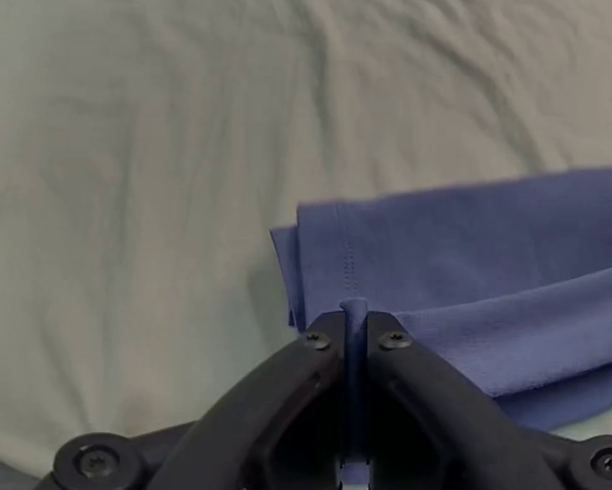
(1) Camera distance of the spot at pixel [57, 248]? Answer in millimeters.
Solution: Roughly 194 millimeters.
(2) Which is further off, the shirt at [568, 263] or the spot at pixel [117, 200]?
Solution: The spot at pixel [117, 200].
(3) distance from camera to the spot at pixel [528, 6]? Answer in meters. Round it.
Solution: Roughly 0.26 meters.
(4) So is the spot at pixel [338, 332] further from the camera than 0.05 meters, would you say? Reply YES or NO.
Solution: YES.
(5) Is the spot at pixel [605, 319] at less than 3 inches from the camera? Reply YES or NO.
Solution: NO.
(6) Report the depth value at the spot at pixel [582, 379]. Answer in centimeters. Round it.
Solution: Roughly 12 centimeters.
